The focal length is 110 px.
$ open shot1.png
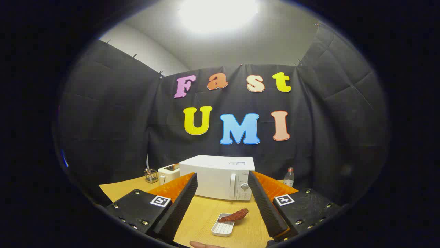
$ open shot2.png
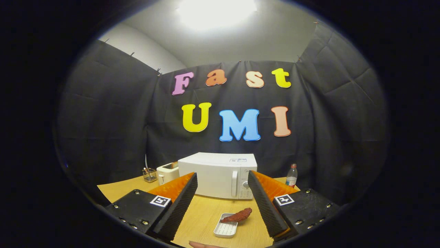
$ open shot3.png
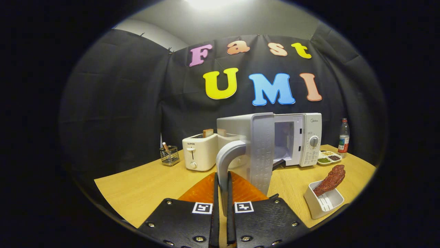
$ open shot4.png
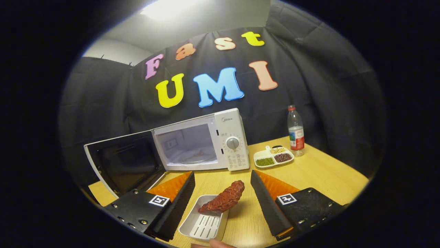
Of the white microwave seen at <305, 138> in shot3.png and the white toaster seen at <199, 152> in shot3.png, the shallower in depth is the white microwave.
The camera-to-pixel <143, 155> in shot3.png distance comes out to 31.0 inches.
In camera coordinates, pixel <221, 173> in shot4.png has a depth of 15.4 inches.
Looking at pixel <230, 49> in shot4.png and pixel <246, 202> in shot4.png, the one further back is pixel <230, 49> in shot4.png.
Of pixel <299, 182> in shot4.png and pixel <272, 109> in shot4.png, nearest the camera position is pixel <299, 182> in shot4.png.
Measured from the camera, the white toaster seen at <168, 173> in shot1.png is 22.6 inches away.
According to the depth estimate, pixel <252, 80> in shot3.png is 32.2 inches from the camera.
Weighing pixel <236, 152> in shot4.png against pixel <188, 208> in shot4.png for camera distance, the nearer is pixel <188, 208> in shot4.png.
